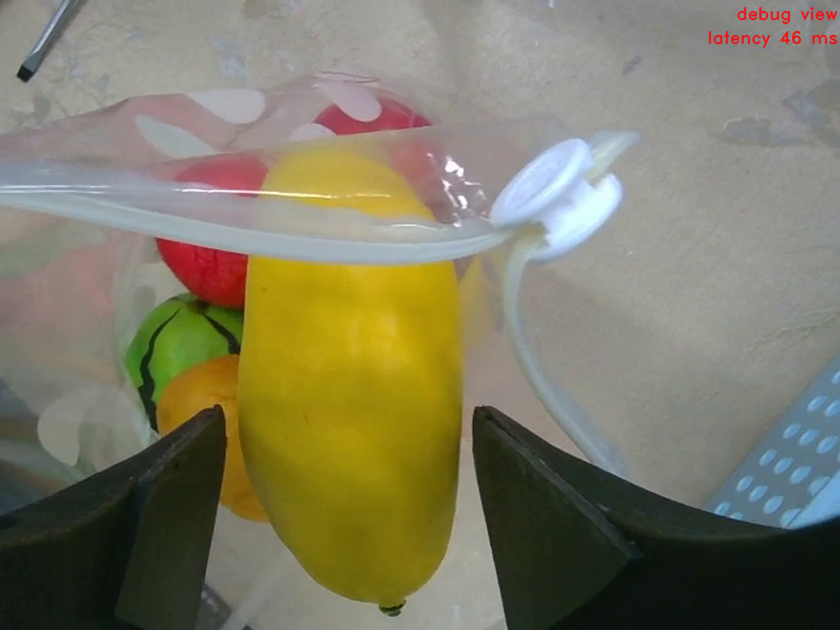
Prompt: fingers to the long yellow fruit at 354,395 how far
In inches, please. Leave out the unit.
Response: 0.9

